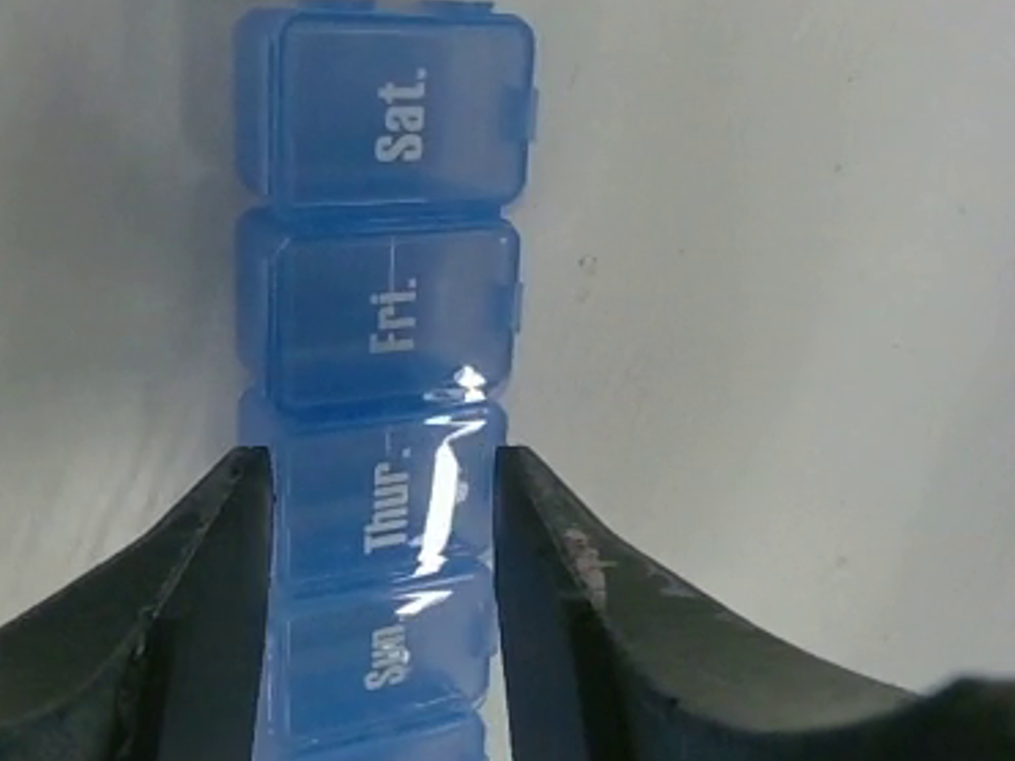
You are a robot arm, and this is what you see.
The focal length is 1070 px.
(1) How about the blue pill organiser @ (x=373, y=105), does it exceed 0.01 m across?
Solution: Yes
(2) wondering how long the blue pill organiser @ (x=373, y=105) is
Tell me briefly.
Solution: 0.041 m end to end.
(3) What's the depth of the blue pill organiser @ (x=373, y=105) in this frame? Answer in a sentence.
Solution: I'd say 0.139 m.
